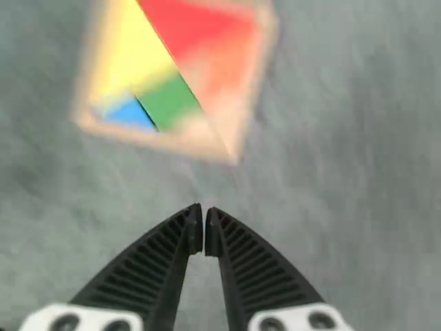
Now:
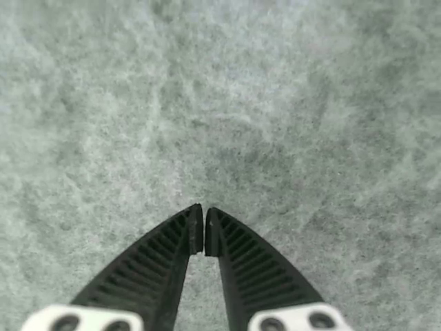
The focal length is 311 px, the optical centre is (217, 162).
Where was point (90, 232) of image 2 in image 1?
hidden
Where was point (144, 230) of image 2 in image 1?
hidden
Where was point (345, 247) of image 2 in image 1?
hidden
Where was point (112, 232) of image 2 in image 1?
hidden
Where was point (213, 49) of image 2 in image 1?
[260, 177]
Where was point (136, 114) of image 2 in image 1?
[215, 194]
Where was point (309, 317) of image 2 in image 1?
on the gripper
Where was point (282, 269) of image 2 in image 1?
on the gripper
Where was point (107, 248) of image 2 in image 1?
hidden
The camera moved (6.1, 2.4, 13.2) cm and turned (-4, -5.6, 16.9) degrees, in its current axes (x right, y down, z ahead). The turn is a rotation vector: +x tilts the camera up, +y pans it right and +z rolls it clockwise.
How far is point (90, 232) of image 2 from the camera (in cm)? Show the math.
Same point in image 1: hidden, so can't triangulate
Depth ≈ 14.0 cm
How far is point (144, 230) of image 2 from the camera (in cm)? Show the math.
Same point in image 1: hidden, so can't triangulate
Depth ≈ 14.0 cm
